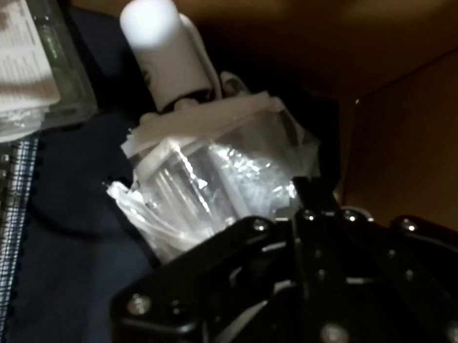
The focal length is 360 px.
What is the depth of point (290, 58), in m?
0.27
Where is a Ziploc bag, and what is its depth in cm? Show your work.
Location: (218, 154)
Opposite edges: (120, 207), (302, 129)
Span in pixels = √((302 - 120)² + (207 - 129)²) = 198 px
Real span ≈ 11.4 cm
Distance from the camera = focal length · real span / span in pixels = 360 · 11.4 / 198 = 20.7 cm
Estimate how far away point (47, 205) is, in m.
0.21
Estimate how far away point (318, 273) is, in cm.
9.1
